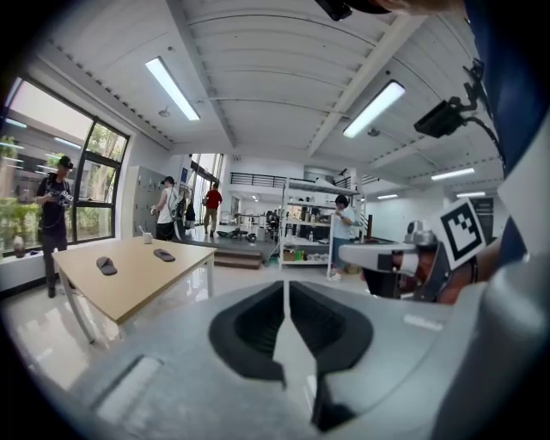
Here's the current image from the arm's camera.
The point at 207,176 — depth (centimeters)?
503.3 centimeters

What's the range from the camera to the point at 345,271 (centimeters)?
243.7 centimeters

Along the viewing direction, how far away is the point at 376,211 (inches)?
205.0 inches

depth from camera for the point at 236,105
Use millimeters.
1619 millimeters

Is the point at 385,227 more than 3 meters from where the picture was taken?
Yes

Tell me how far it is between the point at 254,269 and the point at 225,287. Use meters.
0.806 meters

